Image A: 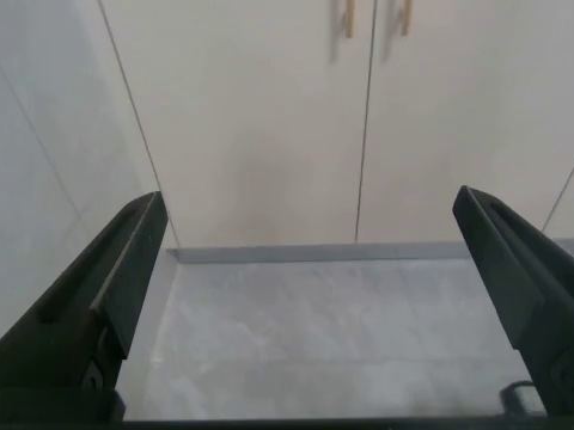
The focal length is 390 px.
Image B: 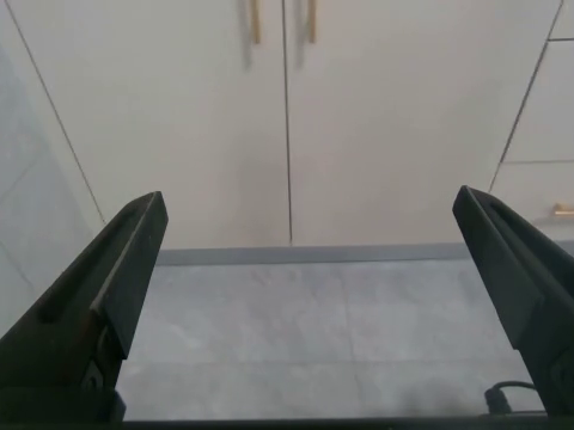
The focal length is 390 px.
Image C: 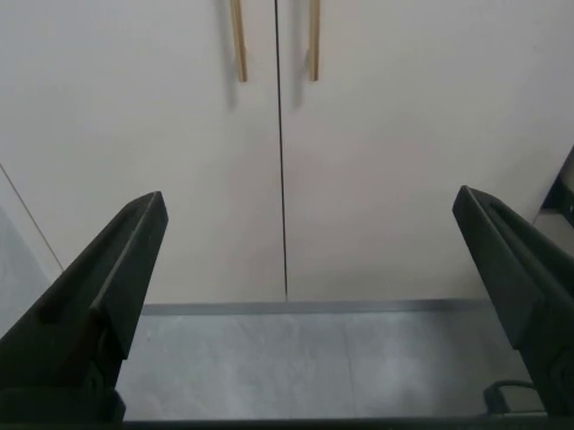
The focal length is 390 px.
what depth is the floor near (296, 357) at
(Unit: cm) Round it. 72
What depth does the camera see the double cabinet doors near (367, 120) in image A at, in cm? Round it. 61
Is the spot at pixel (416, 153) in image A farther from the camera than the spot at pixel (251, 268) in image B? No
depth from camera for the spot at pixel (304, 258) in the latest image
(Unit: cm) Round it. 59
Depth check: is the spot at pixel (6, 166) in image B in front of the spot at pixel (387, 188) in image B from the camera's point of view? Yes
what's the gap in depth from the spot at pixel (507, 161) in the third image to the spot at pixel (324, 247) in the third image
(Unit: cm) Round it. 9
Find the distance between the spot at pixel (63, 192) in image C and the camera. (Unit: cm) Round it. 50
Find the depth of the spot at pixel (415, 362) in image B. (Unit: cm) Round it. 76
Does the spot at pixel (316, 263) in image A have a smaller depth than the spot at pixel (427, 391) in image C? No
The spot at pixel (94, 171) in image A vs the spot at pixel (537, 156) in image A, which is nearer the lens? spot at pixel (94, 171) in image A
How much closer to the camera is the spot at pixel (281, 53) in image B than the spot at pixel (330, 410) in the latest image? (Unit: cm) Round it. 14
